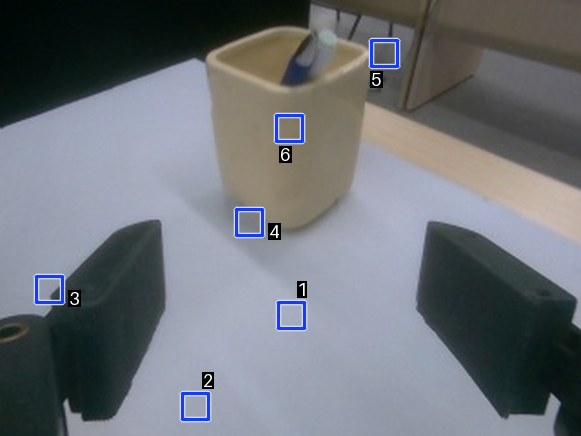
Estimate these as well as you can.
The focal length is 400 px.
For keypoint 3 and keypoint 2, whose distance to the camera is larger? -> Keypoint 3
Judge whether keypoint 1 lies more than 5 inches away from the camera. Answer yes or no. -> Yes
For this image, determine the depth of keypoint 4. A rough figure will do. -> 12 inches
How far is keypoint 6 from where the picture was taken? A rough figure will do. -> 9 inches
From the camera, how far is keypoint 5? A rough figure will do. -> 88 inches
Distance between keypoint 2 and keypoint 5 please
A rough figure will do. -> 92 inches
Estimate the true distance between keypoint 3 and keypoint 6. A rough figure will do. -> 7 inches
